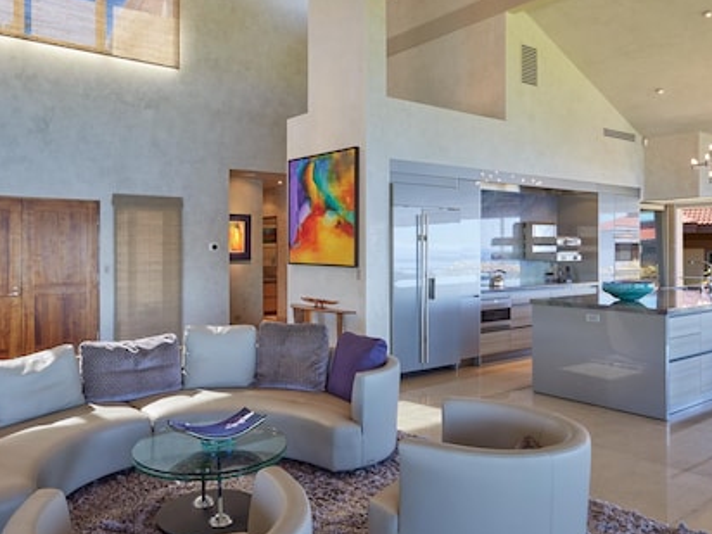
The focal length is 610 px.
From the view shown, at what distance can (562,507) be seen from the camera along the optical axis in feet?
8.19

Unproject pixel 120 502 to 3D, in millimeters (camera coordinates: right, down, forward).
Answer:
(-1338, 1328, 3416)

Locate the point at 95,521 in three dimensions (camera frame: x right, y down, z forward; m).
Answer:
(-1.37, 1.34, 3.17)

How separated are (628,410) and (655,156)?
6.05m

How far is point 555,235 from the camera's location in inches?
372

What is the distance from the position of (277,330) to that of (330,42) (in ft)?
11.4

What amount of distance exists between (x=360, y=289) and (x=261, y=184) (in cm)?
466

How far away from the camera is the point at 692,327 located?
5.52 meters

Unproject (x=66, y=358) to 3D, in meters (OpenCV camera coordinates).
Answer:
(-1.95, 0.61, 4.00)

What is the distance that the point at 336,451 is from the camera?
12.6 ft

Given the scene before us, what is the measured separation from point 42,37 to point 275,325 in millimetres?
5043

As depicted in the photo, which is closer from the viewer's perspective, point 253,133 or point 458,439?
point 458,439

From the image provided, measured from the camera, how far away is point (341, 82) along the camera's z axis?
6.48m

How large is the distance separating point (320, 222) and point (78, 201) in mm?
3185

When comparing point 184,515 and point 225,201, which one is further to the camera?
point 225,201

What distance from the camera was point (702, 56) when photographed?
7979 mm

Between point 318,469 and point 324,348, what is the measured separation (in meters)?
0.99

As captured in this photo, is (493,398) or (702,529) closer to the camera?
(702,529)

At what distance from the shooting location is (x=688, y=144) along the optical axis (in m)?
9.81

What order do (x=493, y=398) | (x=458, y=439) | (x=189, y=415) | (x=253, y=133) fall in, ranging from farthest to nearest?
(x=253, y=133), (x=493, y=398), (x=189, y=415), (x=458, y=439)

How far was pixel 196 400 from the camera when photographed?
13.8 ft

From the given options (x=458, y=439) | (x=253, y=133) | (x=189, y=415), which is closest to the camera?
(x=458, y=439)

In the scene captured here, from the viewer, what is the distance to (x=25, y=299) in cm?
712
